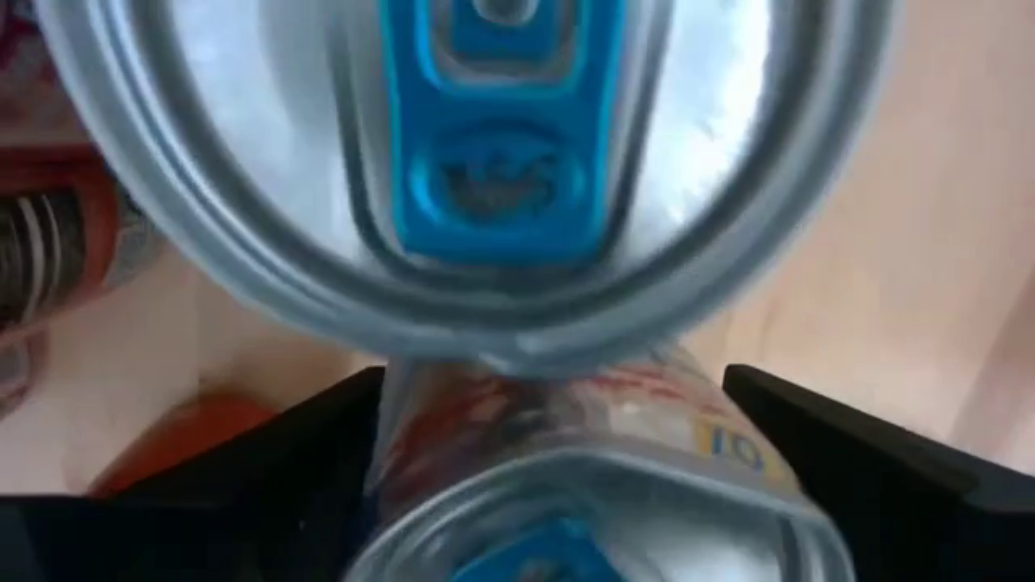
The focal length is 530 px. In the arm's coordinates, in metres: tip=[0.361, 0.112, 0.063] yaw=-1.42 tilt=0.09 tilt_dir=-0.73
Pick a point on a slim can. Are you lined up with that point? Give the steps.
Slim can: pixel (526, 490)
Spot straight below the gripper: (529, 284)
Gap right in the image ≈ -0.013 m
Gap up in the image ≈ 0.019 m (as if seen from straight overhead; perspective puts the point's pixel below the landing spot)
Image right, in the arm's axes = (cos(yaw), sin(yaw)) = (cos(-1.42), sin(-1.42)) = (0.150, -0.989)
Image up, in the arm's axes = (-sin(yaw), cos(yaw)) = (0.989, 0.150)
Move = gap right × image right + gap up × image up = -0.013 × (0.150, -0.989) + 0.019 × (0.989, 0.150) = (0.017, 0.016) m
Goal = tip + move = (0.361, 0.112) + (0.017, 0.016) = (0.378, 0.128) m
Length of the move = √(0.017² + 0.016²) = 0.023 m
Lined up (within 0.02 m)? 0.023 ≥ 0.02, so no
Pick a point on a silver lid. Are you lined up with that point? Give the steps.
Silver lid: pixel (228, 89)
Spot straight below the gripper: (529, 284)
Gap right in the image ≈ -0.032 m
Gap up in the image ≈ 0.052 m
Image right, in the arm's axes = (cos(yaw), sin(yaw)) = (cos(-1.42), sin(-1.42)) = (0.150, -0.989)
Image up, in the arm's axes = (-sin(yaw), cos(yaw)) = (0.989, 0.150)
Move = gap right × image right + gap up × image up = -0.032 × (0.150, -0.989) + 0.052 × (0.989, 0.150) = (0.047, 0.039) m
Goal = tip + move = (0.361, 0.112) + (0.047, 0.039) = (0.408, 0.151) m
Length of the move = √(0.047² + 0.039²) = 0.061 m
Lined up (within 0.02 m)? 0.061 ≥ 0.02, so no
